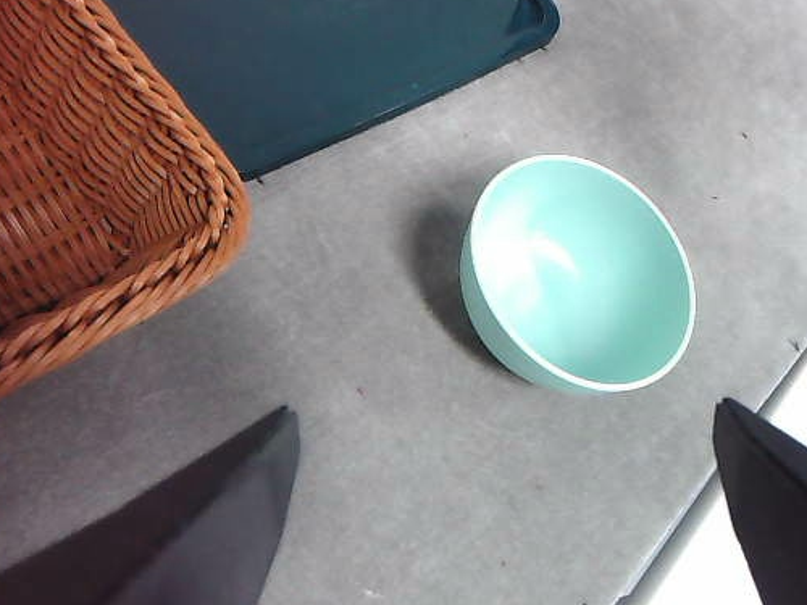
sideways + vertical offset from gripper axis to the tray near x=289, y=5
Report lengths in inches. Left: 4.7 inches; up: 2.2 inches
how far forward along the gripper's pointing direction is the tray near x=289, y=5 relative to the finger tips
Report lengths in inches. 12.3 inches
